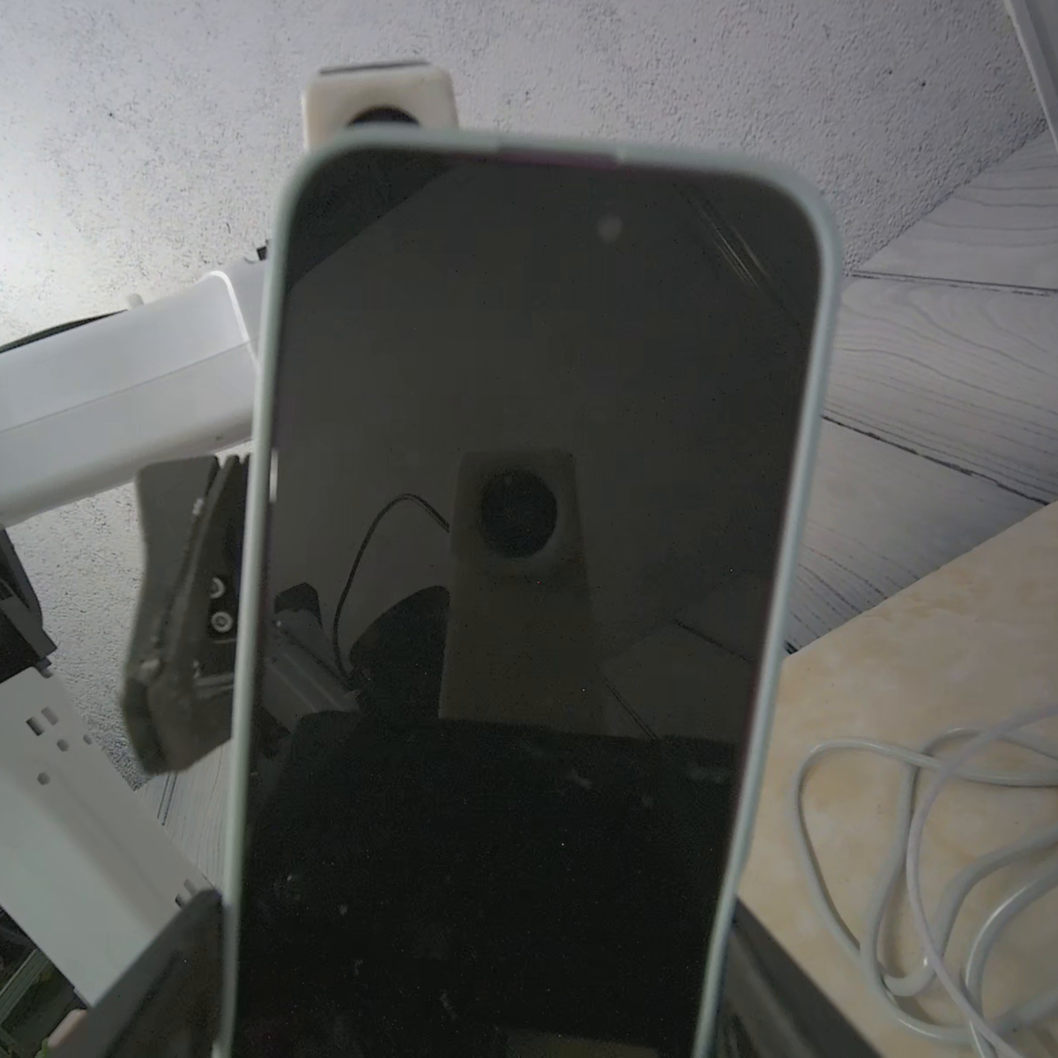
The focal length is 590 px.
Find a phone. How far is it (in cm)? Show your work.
Pixel: (542, 361)
Edge pixels: (241, 584), (783, 633)
Size in pixels = √((783 - 241)² + (633 - 584)²) = 544 px
True size ≈ 6.7 cm
Depth = focal length · true size / size in pixels = 590 · 6.7 / 544 = 7.3 cm
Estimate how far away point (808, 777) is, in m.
0.39
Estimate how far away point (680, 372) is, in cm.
6.8
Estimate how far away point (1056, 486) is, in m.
0.49
